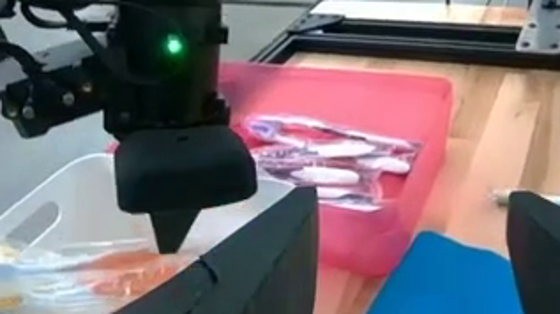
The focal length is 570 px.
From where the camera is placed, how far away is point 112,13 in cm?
29.9

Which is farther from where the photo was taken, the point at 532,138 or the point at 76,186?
the point at 532,138

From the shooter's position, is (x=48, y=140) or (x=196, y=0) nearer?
(x=196, y=0)

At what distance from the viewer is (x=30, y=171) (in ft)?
7.554

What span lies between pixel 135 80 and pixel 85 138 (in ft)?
7.423

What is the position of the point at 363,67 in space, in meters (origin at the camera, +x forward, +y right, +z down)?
(0.665, 0.099, -0.106)

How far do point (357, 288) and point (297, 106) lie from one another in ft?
0.748

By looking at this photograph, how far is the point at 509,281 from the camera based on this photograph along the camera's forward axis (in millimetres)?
373

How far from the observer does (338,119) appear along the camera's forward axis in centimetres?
55.4

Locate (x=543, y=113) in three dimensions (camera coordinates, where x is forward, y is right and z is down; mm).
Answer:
(525, 256, -41)

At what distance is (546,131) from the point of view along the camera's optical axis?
50.1 centimetres

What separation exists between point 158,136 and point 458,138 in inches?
12.86

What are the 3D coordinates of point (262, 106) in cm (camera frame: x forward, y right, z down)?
(59.6, -1.6, -5.3)

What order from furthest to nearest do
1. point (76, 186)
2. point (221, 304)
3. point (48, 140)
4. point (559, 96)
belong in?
point (48, 140), point (559, 96), point (76, 186), point (221, 304)

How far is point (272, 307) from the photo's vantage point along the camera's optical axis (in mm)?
76

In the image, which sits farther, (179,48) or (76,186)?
(76,186)

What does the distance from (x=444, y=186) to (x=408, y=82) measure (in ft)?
0.327

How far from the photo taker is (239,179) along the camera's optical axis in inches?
10.69

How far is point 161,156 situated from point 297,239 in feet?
0.612

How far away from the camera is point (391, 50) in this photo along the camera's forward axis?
676mm

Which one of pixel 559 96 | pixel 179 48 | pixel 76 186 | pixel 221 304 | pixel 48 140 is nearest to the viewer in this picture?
pixel 221 304

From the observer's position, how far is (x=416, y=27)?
70.6 centimetres

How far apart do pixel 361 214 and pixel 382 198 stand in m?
0.090
